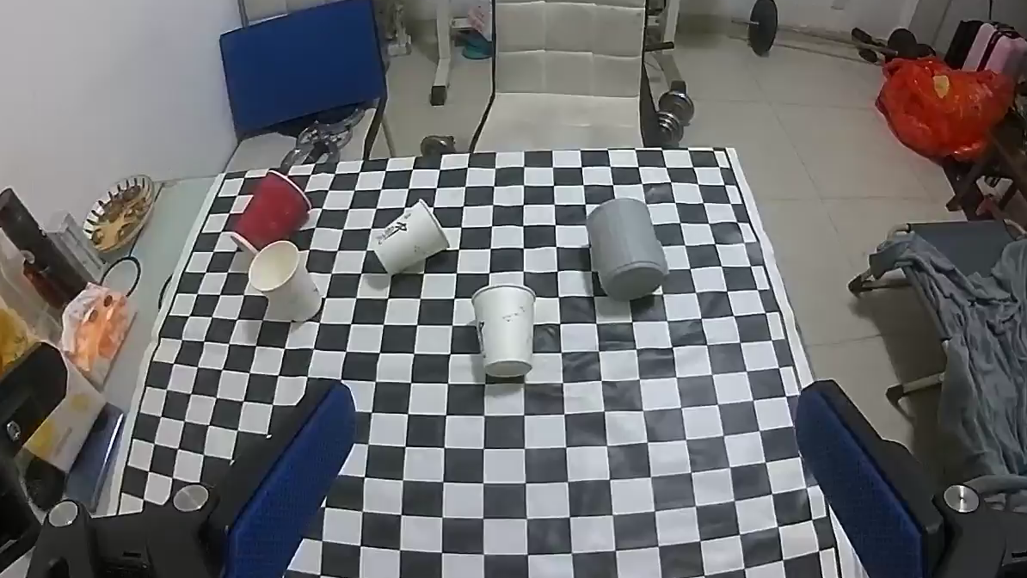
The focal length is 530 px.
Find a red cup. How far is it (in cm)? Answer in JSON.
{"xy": [279, 205], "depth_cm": 65.8}
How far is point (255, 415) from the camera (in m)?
0.522
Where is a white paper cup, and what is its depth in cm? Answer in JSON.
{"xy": [413, 236], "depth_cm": 63.6}
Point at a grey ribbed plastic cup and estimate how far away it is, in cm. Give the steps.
Position in the image: (628, 255)
Edge pixels: (607, 201), (641, 295)
Size in pixels = sqrt((641 - 607)^2 + (295 - 201)^2) = 100 px
True size ≈ 12.3 cm
Depth = focal length * true size / size in pixels = 530 * 12.3 / 100 = 65.2 cm
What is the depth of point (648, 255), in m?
0.615
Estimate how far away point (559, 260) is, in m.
0.691
